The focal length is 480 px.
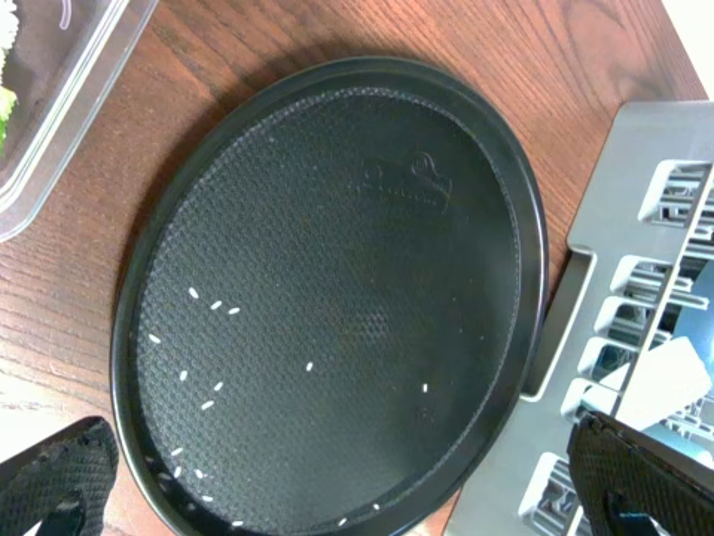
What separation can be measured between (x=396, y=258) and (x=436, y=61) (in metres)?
0.14

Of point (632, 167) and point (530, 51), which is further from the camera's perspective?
point (632, 167)

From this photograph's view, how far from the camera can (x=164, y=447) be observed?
0.28 m

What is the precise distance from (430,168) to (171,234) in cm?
19.1

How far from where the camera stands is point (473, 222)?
1.296 ft

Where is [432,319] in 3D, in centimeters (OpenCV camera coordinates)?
(6.0, 4.1, 38.8)

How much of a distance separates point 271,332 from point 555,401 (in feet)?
0.88

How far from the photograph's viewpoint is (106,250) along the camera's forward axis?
245 mm

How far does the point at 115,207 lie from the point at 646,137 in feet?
1.54

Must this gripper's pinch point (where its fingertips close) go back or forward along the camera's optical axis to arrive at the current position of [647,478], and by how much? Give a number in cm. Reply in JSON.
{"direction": "back", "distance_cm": 2.2}

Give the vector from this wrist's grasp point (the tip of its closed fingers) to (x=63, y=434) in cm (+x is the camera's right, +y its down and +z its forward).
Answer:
(-4.7, -0.6, -1.5)

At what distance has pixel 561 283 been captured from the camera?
475 millimetres

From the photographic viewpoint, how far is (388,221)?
343 mm

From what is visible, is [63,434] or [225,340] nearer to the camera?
[63,434]

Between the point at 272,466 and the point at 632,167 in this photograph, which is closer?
the point at 272,466

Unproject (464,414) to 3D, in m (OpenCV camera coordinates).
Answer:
(0.097, 0.132, 0.438)

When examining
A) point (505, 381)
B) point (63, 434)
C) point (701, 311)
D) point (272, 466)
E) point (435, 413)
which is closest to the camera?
point (63, 434)

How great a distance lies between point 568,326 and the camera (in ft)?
1.45

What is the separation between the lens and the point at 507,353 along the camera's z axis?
0.45 metres

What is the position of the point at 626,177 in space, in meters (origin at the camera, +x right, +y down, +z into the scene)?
(0.257, -0.086, 0.464)

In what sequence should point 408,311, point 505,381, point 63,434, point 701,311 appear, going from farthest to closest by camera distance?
point 701,311 > point 505,381 > point 408,311 > point 63,434

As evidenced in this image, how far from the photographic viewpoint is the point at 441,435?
424 millimetres

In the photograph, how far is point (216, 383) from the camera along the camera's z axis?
0.29 m

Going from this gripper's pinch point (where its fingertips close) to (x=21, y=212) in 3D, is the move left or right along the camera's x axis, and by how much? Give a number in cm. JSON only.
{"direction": "left", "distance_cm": 9.9}

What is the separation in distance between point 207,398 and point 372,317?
127mm

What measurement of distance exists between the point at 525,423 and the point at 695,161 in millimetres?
275

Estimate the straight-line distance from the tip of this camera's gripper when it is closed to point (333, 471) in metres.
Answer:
0.29
